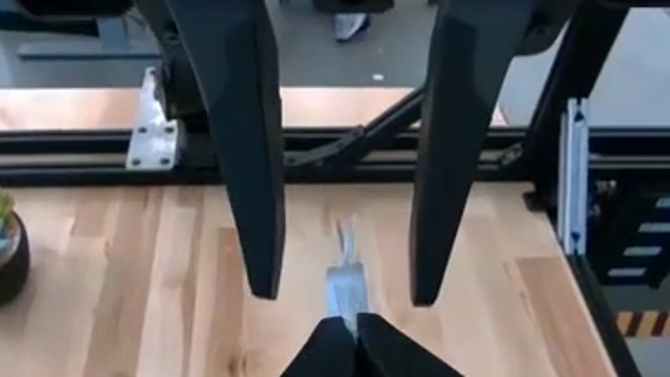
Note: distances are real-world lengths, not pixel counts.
<question>What distance is there between the spot at [522, 374] and the spot at [103, 262]?</question>
<answer>Around 39.3 cm.</answer>
<question>Tell me the distance between the camera and the spot at [103, 262].</question>
<answer>It's about 55.2 cm away.</answer>
<question>Need to know if the spot at [72, 11] is further from the camera than the spot at [260, 333].</question>
<answer>no</answer>
<question>Depth estimate for the spot at [74, 55], please.</question>
<answer>I'd estimate 217.4 cm.</answer>
